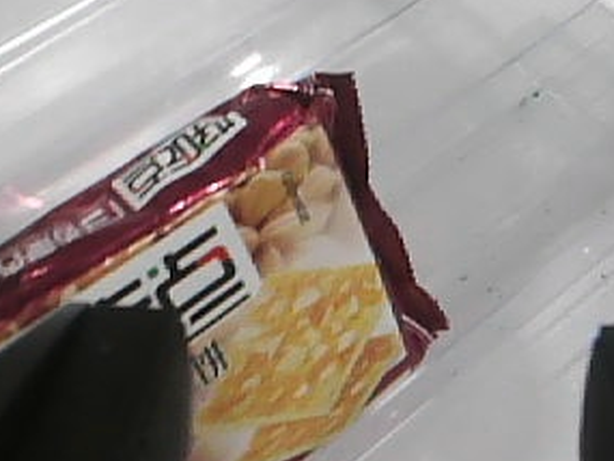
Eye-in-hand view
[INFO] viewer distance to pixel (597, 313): 38.7 cm.
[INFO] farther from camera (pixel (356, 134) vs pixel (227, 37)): Pixel (227, 37).
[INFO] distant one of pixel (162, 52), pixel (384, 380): Pixel (162, 52).
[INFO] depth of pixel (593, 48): 45.1 cm.
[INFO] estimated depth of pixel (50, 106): 46.3 cm.
